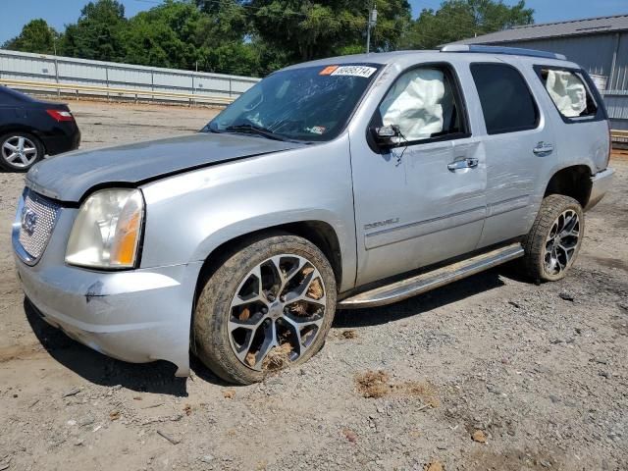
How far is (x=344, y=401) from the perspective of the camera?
9.87 ft

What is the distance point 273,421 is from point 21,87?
29.1 meters

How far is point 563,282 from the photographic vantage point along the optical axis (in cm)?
507

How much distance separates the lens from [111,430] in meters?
2.69

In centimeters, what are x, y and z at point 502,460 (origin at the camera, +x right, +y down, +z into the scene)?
(89, 106, 260)

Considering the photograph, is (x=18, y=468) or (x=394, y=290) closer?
(x=18, y=468)

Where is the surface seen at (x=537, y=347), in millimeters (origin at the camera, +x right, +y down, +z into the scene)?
(1502, 756, 3734)

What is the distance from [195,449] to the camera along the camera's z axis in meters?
2.58

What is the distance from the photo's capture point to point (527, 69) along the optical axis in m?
4.64

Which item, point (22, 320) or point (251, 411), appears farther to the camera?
point (22, 320)

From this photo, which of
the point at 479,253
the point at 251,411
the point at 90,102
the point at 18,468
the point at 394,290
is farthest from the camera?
the point at 90,102

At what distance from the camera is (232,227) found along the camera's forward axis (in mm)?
2799

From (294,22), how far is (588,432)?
125 feet

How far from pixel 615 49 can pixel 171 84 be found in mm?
24319

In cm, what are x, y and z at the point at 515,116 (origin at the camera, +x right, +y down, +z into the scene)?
(158, -93, 434)

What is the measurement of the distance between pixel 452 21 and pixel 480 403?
84.3 meters

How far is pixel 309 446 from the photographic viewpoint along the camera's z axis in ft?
8.64

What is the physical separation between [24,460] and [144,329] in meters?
0.75

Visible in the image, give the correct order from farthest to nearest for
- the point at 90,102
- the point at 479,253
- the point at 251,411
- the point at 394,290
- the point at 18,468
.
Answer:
the point at 90,102
the point at 479,253
the point at 394,290
the point at 251,411
the point at 18,468

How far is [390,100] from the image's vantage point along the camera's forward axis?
3.61 meters

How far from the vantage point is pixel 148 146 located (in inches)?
136

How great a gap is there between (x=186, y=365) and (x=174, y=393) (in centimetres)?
32
